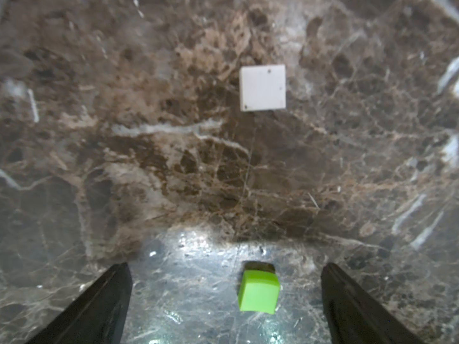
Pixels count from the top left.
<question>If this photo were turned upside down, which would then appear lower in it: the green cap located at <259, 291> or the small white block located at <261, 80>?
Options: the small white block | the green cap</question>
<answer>the small white block</answer>
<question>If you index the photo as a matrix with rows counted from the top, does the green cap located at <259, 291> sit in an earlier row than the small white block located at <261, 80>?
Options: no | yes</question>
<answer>no</answer>
